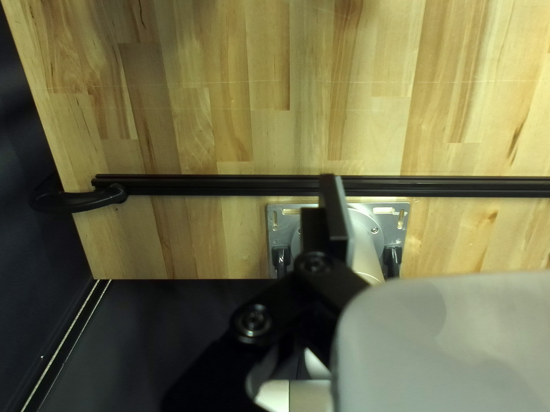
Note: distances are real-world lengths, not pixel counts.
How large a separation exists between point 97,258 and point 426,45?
0.513m

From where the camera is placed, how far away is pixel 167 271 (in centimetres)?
60.0

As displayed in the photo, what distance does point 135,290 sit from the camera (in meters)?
0.905

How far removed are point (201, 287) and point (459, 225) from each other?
588mm

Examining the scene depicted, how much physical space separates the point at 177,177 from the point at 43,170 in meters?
0.281

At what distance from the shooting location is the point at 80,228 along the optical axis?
0.563 metres

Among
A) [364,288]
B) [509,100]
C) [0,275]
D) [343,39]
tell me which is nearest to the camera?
[364,288]

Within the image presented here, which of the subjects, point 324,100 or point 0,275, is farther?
point 0,275

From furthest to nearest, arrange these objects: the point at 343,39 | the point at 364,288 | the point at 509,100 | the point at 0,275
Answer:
1. the point at 0,275
2. the point at 509,100
3. the point at 343,39
4. the point at 364,288

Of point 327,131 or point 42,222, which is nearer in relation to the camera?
point 327,131

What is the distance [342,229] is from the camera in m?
0.109

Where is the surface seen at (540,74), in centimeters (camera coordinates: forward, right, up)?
(43.3, 29.1, 14.4)

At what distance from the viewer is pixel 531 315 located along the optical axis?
0.224 ft

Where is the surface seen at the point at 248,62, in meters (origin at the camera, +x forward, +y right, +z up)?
(0.438, -0.029, 0.157)

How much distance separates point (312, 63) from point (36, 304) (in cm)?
59.6

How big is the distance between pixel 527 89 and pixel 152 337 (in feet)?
2.465

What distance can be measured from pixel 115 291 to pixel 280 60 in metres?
0.682

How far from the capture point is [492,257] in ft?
1.869

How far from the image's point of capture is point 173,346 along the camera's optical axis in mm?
799

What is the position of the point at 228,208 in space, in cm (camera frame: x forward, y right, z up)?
(53.9, -6.2, -0.2)

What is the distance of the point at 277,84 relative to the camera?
1.473 ft

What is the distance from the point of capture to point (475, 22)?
0.407m

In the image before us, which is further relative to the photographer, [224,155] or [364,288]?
[224,155]
